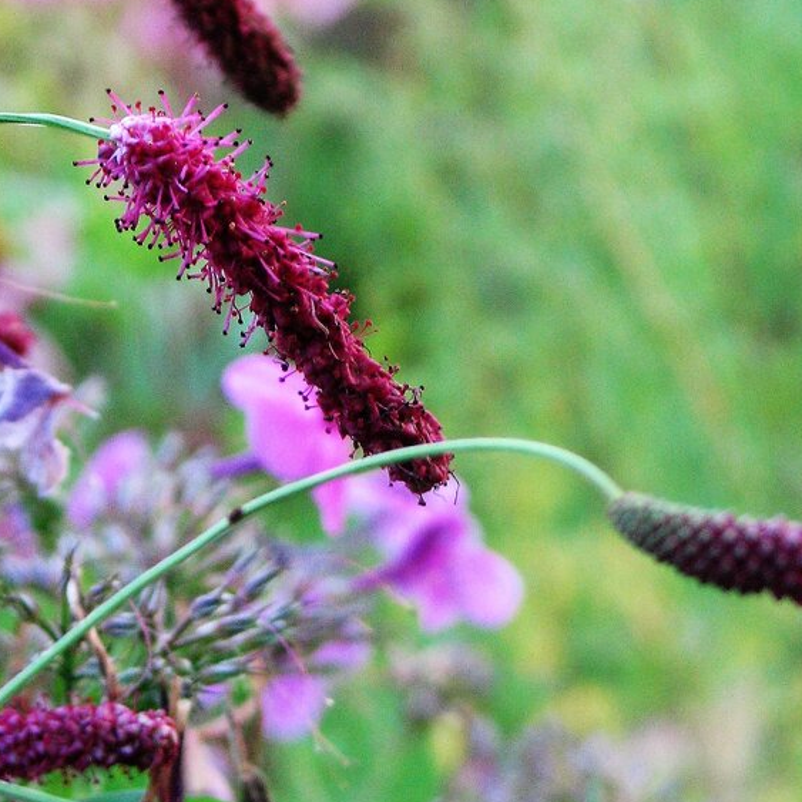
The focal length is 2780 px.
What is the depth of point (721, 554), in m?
0.366
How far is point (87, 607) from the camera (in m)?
0.427
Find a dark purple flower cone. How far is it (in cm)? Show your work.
Pixel: (261, 272)
Endpoints: (114, 99), (443, 482)
Size in the image = √((443 − 114)² + (482 − 99)²) = 505 px
True size ≈ 7.0 cm
Depth = focal length × true size ÷ size in the image = 2780 × 7.0 ÷ 505 = 38.5 cm
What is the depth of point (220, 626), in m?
0.432
